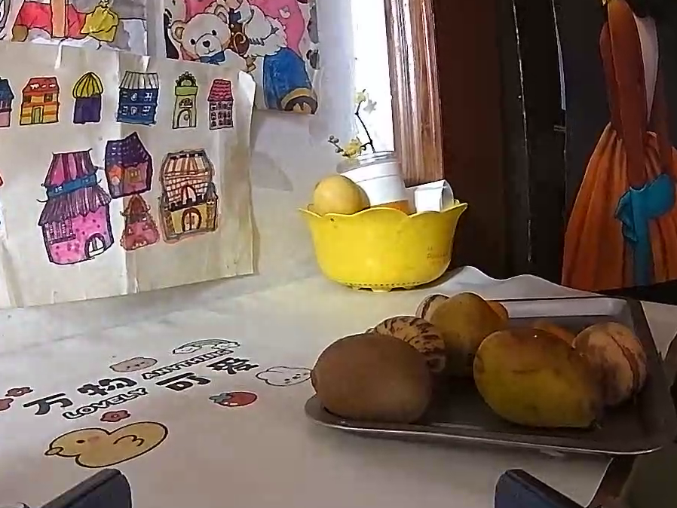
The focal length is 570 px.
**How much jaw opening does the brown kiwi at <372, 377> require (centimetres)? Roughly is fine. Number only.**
7

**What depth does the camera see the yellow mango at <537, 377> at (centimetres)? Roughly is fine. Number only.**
26

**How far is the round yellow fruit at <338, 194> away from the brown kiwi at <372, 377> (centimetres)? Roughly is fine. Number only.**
37

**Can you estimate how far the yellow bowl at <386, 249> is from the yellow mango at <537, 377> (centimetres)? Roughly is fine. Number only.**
38

